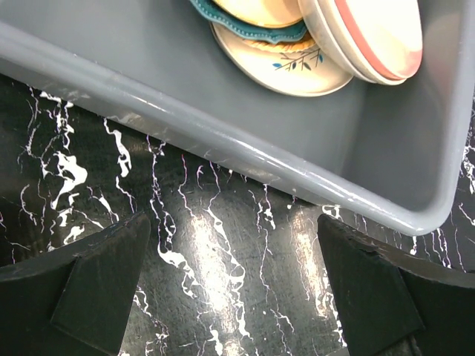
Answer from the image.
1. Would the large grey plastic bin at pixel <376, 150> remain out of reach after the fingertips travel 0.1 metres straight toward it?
yes
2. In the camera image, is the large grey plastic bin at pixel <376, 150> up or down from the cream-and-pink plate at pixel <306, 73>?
down
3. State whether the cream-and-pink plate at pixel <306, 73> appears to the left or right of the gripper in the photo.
right
